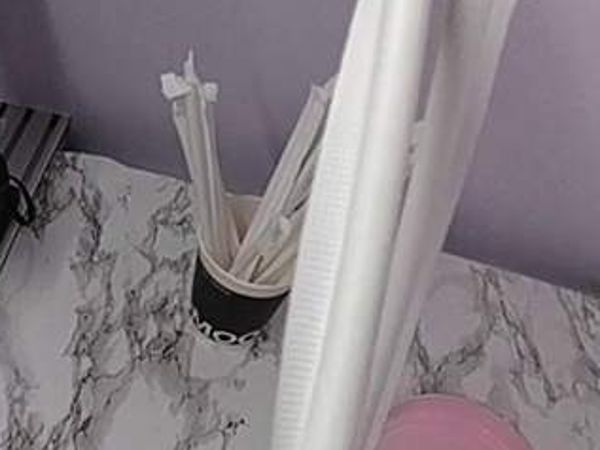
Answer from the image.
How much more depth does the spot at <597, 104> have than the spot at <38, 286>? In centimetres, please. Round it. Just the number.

10

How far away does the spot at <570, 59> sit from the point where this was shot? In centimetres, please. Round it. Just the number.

58

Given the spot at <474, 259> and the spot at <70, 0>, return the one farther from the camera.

spot at <474, 259>

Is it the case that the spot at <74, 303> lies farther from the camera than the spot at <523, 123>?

No

